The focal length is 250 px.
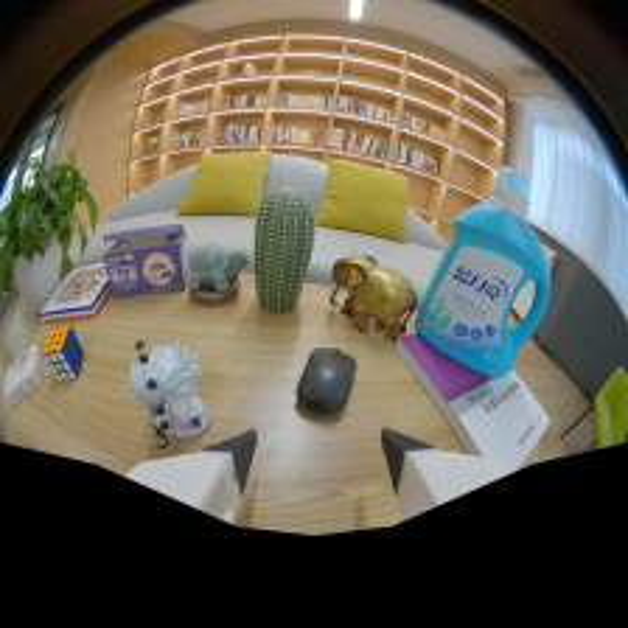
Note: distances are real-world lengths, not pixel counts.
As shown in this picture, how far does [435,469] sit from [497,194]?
29.5 centimetres

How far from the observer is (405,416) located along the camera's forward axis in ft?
0.813

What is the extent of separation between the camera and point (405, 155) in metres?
1.837

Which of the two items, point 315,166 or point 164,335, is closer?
point 164,335

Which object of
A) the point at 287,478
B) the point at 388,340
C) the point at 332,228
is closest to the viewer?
the point at 287,478

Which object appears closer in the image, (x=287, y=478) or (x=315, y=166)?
(x=287, y=478)

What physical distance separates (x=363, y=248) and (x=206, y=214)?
740mm

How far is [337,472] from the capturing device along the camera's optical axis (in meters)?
0.191

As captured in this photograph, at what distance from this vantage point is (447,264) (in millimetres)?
277

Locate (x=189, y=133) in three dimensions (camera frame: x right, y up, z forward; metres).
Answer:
(-1.362, 1.995, 1.813)

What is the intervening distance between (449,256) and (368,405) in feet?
0.684

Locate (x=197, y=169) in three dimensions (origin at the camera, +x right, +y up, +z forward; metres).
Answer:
(-0.594, 0.746, 0.978)

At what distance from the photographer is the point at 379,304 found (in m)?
0.321

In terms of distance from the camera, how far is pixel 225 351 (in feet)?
0.969

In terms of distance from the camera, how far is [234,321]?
1.135ft

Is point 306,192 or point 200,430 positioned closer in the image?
point 200,430

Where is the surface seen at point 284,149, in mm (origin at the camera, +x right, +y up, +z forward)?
(-279, 1566, 1914)

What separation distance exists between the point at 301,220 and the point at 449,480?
0.298 meters

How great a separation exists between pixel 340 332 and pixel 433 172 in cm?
240.8

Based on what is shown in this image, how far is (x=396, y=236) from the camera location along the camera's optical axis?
1.009 m

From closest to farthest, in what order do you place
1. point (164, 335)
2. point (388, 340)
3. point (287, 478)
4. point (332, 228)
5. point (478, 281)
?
point (287, 478)
point (478, 281)
point (164, 335)
point (388, 340)
point (332, 228)

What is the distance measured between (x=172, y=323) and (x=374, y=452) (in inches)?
12.48

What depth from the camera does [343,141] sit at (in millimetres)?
1833
